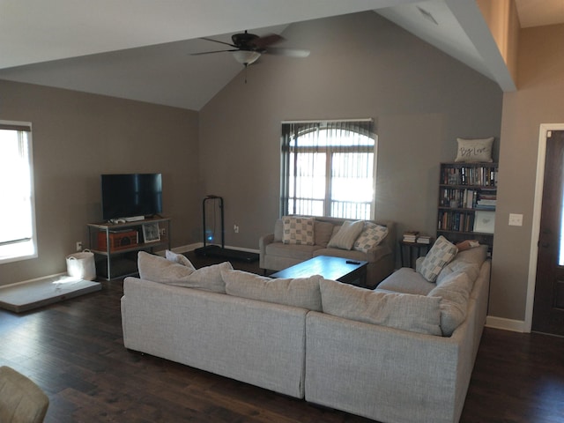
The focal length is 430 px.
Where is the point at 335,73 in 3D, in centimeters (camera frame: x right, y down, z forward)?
(84, -216, 682)

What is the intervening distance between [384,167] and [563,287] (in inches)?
115

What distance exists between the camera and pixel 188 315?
3.35 metres

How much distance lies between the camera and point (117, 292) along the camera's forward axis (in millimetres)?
5562

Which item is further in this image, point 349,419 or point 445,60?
point 445,60

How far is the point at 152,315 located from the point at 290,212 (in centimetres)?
425

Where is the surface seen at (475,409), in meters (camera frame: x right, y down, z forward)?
(1.33, 1.37, 3.00)

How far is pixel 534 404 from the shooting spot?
3086 millimetres

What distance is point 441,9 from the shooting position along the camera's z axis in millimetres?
3371

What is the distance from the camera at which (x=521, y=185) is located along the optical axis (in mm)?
4301

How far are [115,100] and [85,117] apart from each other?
595 mm

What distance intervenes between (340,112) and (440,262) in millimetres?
3261

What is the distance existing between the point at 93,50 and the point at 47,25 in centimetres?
69

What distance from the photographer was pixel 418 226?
6.35 m

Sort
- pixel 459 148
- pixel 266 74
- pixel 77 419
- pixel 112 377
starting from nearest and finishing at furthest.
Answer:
pixel 77 419 < pixel 112 377 < pixel 459 148 < pixel 266 74

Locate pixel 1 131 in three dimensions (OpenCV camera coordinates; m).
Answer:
(-3.46, -0.98, 5.36)

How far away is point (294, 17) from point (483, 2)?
3.47ft

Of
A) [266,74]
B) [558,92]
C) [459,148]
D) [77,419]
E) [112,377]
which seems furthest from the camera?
[266,74]

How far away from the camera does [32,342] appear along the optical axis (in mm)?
4020

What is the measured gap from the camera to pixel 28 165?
5.62 m

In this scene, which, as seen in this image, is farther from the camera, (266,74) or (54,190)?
(266,74)

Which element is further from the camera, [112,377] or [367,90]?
[367,90]

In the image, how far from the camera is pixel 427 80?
610 cm
